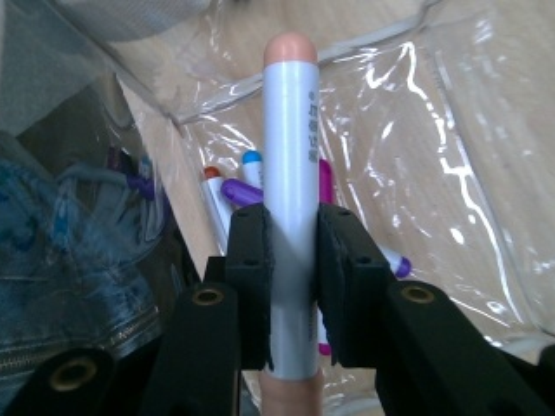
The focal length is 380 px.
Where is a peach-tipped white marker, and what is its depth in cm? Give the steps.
Position in the image: (292, 68)
Endpoints: (291, 33), (291, 380)
Apparent size = 380 − 33 = 347 px
True size ≈ 9.6 cm
Depth = focal length × true size ÷ apparent size = 380 × 9.6 ÷ 347 = 10.5 cm
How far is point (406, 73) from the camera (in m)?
0.276
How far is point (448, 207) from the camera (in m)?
0.268
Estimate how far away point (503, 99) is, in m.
0.269
